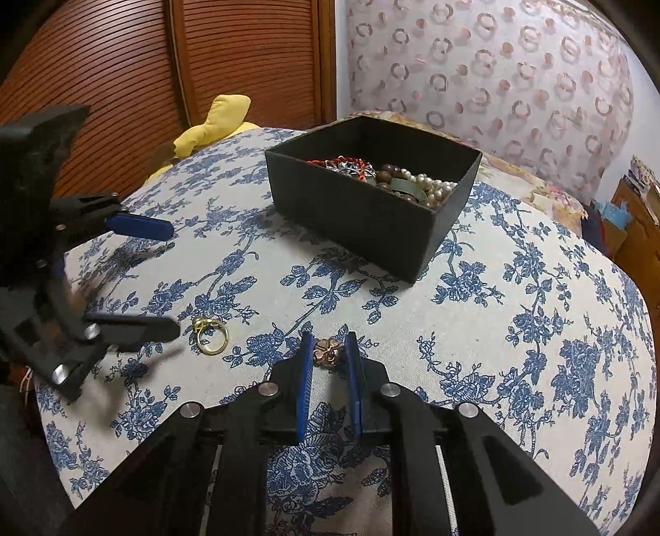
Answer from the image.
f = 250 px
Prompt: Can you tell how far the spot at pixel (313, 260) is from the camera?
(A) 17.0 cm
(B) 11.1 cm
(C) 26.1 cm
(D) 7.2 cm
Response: A

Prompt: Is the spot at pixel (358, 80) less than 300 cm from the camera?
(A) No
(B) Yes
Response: B

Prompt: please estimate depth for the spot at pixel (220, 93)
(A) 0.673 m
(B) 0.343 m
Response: A

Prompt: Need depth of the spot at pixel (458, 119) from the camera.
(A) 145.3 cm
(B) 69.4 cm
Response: A

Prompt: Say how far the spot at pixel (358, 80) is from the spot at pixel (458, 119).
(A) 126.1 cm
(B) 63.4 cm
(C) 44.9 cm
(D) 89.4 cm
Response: D

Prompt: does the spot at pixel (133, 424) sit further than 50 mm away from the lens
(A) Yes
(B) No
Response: A

